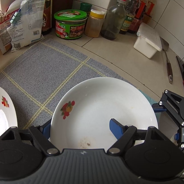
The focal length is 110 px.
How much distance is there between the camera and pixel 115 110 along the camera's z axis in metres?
0.168

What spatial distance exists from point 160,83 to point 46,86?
1.167 feet

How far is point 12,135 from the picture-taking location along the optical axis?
71 millimetres

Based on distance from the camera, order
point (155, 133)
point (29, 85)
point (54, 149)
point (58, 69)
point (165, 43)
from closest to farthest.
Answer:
1. point (54, 149)
2. point (155, 133)
3. point (29, 85)
4. point (58, 69)
5. point (165, 43)

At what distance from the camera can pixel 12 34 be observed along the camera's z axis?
7.48 inches

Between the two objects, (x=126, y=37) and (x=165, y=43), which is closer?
(x=126, y=37)

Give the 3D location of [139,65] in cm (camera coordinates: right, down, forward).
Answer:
(16.1, -8.9, 32.5)

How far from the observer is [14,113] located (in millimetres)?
134

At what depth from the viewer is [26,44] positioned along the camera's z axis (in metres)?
0.246

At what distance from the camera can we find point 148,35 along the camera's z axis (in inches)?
12.88

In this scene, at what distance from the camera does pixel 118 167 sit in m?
0.045

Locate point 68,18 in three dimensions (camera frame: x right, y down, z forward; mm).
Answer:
(-59, -204, 233)

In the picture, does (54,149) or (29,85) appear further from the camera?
(29,85)

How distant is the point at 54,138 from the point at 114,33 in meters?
0.368

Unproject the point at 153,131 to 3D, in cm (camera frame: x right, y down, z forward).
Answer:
(5.9, 3.7, 8.4)

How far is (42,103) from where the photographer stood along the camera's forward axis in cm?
18.6

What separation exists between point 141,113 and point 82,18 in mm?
284

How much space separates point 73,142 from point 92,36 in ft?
1.095

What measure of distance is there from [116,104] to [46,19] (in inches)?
12.20

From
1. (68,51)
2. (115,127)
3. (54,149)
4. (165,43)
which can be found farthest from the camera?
(165,43)

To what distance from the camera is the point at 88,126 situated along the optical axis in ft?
0.485

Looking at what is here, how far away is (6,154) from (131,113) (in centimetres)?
17.8

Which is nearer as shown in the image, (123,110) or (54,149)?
(54,149)
